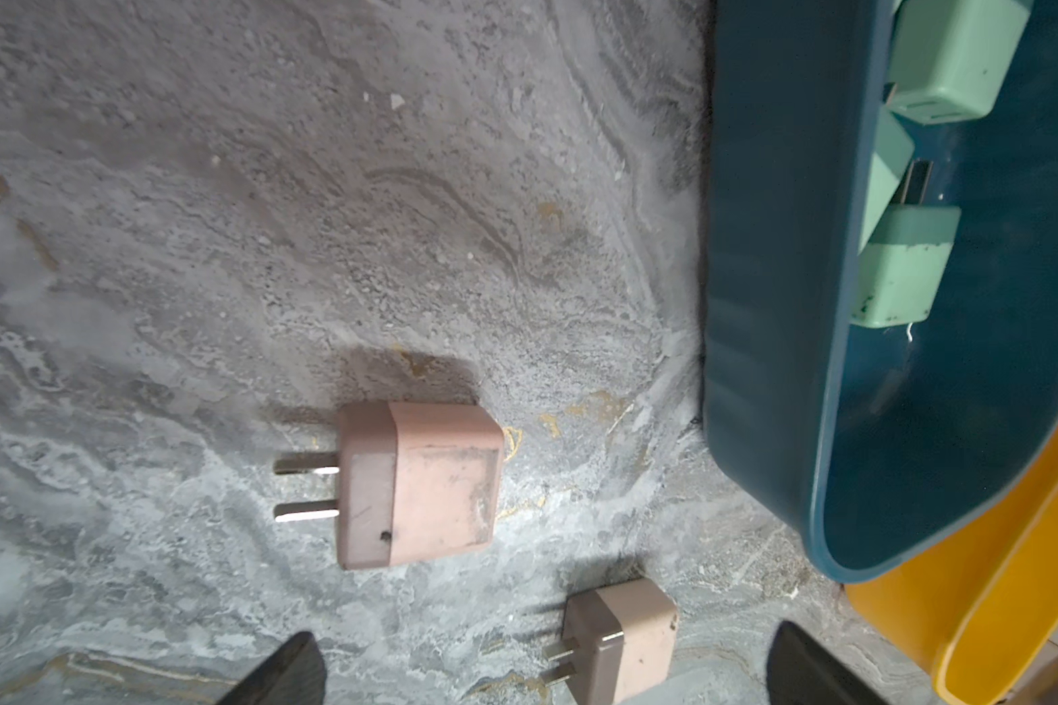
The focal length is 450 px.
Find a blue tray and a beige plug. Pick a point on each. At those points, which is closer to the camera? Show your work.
Blue tray: at (877, 433), depth: about 22.7 cm
Beige plug: at (621, 621), depth: about 18.6 cm
Depths: 18.6 < 22.7
Closer: beige plug
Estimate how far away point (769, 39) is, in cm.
12.1
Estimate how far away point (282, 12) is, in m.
0.105
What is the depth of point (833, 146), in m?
0.108
